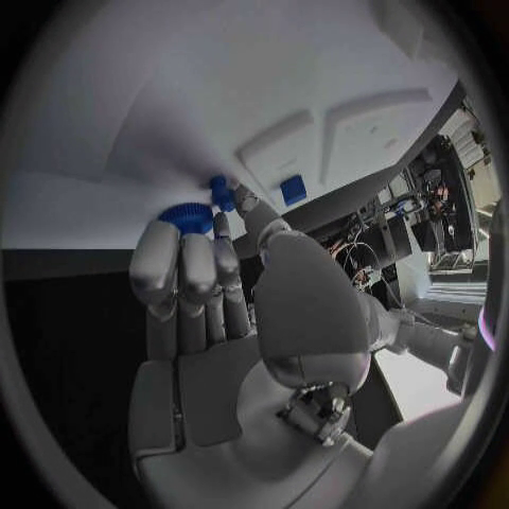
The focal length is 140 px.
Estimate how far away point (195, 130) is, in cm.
5.9
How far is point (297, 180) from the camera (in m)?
0.119
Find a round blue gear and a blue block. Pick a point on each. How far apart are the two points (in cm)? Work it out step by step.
Round blue gear: pixel (190, 217), depth ≈ 11.6 cm
Blue block: pixel (294, 190), depth ≈ 12.0 cm
Difference across the image ≈ 9.3 cm
Depth difference = 12.0 − 11.6 = 0.4 cm
Total distance = √(difference across the image² + depth difference²) = √(9.3² + 0.4²) = 9.3 cm
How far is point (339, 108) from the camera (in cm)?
6.5
